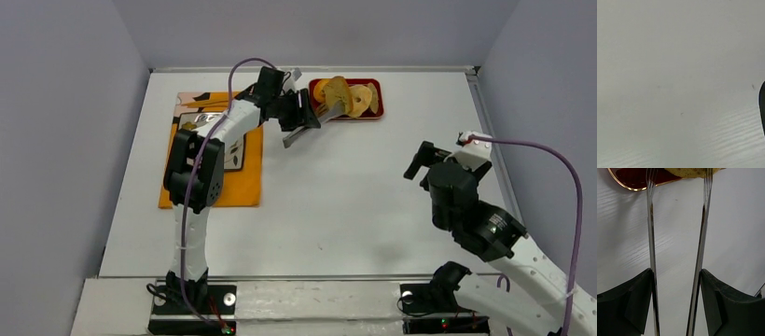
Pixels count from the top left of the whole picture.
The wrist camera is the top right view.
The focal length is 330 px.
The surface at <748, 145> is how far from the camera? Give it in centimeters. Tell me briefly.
The depth of the surface at <748, 145> is 37.0 centimeters.
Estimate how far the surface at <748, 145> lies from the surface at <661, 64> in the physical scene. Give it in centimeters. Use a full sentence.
The actual distance between the surface at <661, 64> and the surface at <748, 145> is close to 14.2 centimeters.
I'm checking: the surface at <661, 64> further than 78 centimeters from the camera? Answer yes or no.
no
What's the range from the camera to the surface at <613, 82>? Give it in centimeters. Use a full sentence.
In this image, the depth of the surface at <613, 82> is roughly 41.4 centimeters.
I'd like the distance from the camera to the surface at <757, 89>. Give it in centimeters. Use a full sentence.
Along the camera's viewing axis, the surface at <757, 89> is 38.8 centimeters out.
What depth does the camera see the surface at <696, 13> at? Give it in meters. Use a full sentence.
The camera is separated from the surface at <696, 13> by 0.431 meters.
